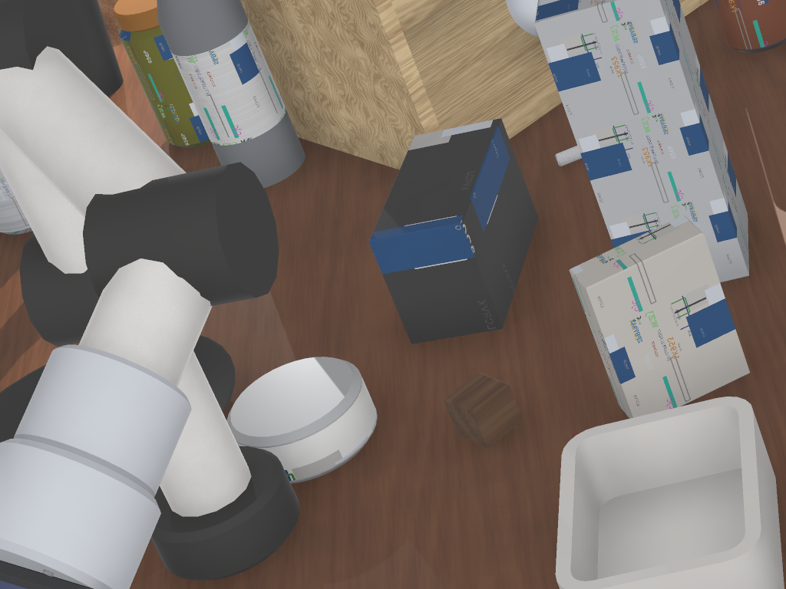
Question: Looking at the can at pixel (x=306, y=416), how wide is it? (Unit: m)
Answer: Approx. 0.08 meters.

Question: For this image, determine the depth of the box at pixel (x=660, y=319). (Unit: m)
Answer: Approx. 1.26 meters.

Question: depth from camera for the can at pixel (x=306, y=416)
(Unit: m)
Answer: Approx. 1.35 meters.

